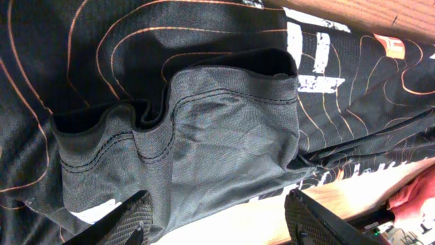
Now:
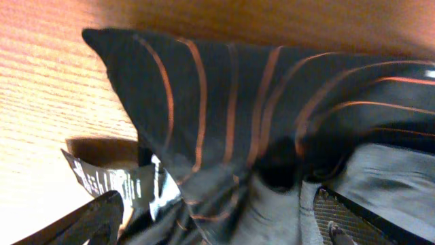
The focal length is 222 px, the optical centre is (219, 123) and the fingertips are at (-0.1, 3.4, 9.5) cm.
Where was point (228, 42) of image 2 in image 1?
out of view
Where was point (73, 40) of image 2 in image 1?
out of view
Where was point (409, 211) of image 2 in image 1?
[235, 128]
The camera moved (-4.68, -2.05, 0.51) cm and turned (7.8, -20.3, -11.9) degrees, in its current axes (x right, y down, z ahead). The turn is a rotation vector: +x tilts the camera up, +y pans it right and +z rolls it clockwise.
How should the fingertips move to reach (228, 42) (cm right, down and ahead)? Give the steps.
Same point in image 1: out of view, so can't triangulate
Estimated depth ≈ 9.0 cm
Right of the camera = (x - centre x) * depth / focal length = (228 - 219) * 9.0 / 222 = 0.4 cm
Down from the camera = (y - centre y) * depth / focal length = (42 - 123) * 9.0 / 222 = -3.3 cm
From the fingertips = (right, down, depth) - fingertips = (0.4, -3.3, 9.0) - (-0.1, 3.4, 9.5) = (0.5, -6.7, -0.5) cm
If I closed now, would that point be between the fingertips? no
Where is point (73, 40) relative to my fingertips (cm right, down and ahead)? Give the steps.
Same point in image 1: out of view, so can't triangulate
Estimated depth ≈ 9.1 cm
Right of the camera = (x - centre x) * depth / focal length = (73 - 219) * 9.1 / 222 = -6.0 cm
Down from the camera = (y - centre y) * depth / focal length = (40 - 123) * 9.1 / 222 = -3.4 cm
From the fingertips = (right, down, depth) - fingertips = (-6.0, -3.4, 9.1) - (-0.1, 3.4, 9.5) = (-5.9, -6.8, -0.4) cm
If I closed now, would that point be between the fingertips? no
